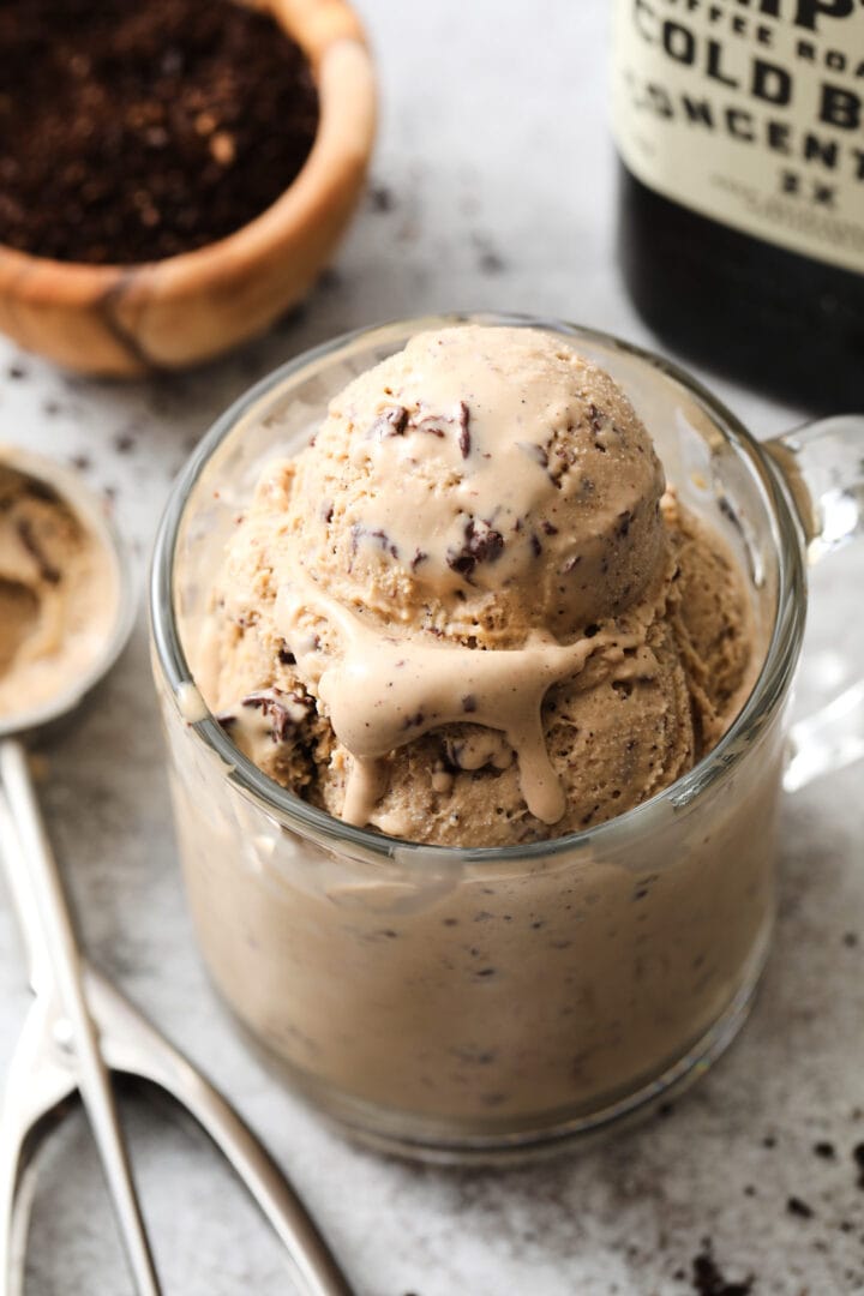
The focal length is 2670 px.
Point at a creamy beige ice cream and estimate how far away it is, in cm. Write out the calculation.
Position in the image: (474, 723)
Edges: (449, 334), (501, 1144)
Apparent size = sqrt((501 - 449)**2 + (1144 - 334)**2) = 812 px
Actual size ~ 10.6 cm
Distance = focal length * actual size / apparent size = 2670 * 10.6 / 812 = 34.9 cm
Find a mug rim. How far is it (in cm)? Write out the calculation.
Position in the image: (523, 851)
Edges: (150, 612), (803, 606)
Apparent size = sqrt((803 - 150)**2 + (612 - 606)**2) = 653 px
Actual size ~ 8.7 cm
Distance = focal length * actual size / apparent size = 2670 * 8.7 / 653 = 35.6 cm
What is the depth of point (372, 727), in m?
0.336
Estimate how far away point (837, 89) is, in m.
0.410
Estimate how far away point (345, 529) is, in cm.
34.5
